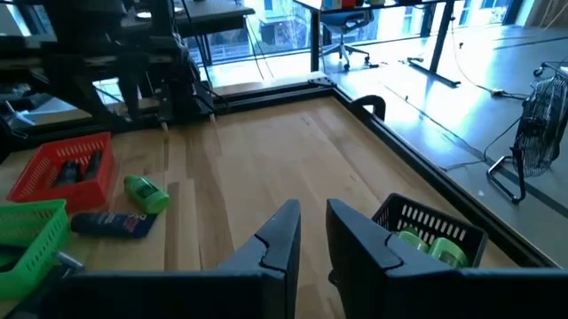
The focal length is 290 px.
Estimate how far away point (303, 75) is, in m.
0.830
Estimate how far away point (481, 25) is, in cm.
418.9
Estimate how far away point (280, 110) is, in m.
0.694
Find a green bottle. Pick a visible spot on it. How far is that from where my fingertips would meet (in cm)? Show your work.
Where the fingertips would meet: at (317, 207), depth: about 10.9 cm
Green bottle: at (148, 196), depth: about 42.7 cm
Forward = object depth - fingertip depth = 42.7 - 10.9 = 31.8 cm
Right of the fingertips: about -22.2 cm
Down from the fingertips: about 3.8 cm
Distance = sqrt(forward^2 + right^2 + down^2) = sqrt(31.8^2 + (-22.2)^2 + 3.8^2) = 39.0 cm
